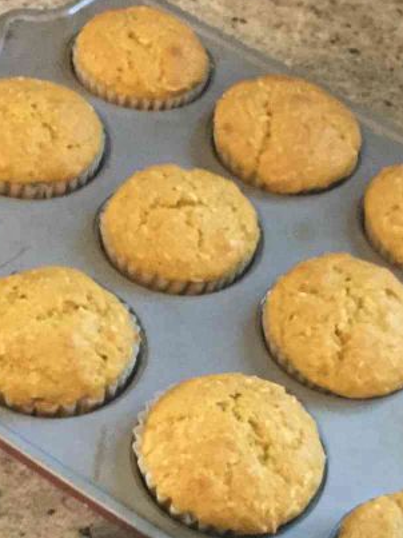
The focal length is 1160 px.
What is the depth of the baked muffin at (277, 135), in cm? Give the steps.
Endpoints: (212, 135), (362, 135)
Real span: about 10.2 cm
Apparent span = 362 - 212 = 150 px
Distance = focal length * real span / apparent span = 1160 * 10.2 / 150 = 78.9 cm
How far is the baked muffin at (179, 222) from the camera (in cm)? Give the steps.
Endpoints: (97, 227), (261, 227)
Real span: about 10.2 cm
Apparent span = 261 - 97 = 164 px
Distance = focal length * real span / apparent span = 1160 * 10.2 / 164 = 72.1 cm
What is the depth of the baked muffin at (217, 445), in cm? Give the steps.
Endpoints: (133, 455), (326, 455)
Real span: about 10.3 cm
Apparent span = 326 - 133 = 193 px
Distance = focal length * real span / apparent span = 1160 * 10.3 / 193 = 61.9 cm
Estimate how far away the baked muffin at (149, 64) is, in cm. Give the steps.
Endpoints: (71, 57), (210, 57)
Real span: about 9.8 cm
Apparent span = 210 - 71 = 139 px
Distance = focal length * real span / apparent span = 1160 * 9.8 / 139 = 81.8 cm
